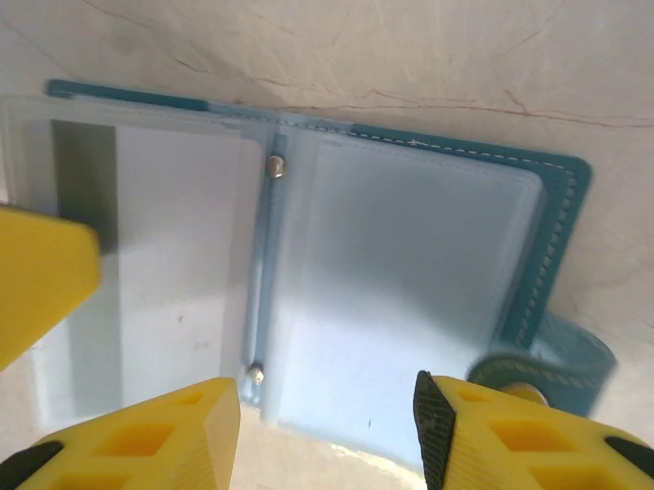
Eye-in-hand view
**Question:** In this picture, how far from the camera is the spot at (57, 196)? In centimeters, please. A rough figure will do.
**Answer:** Approx. 9 centimeters

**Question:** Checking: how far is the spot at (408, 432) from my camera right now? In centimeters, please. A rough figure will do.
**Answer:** Approx. 12 centimeters

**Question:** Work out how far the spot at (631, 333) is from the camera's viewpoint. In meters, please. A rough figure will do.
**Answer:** Approx. 0.10 meters

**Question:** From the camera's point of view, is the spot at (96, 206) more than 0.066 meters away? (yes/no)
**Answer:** Yes

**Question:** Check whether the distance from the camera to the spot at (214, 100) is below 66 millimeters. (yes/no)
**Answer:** No

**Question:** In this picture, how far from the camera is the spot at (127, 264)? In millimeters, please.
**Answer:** Approx. 104 millimeters

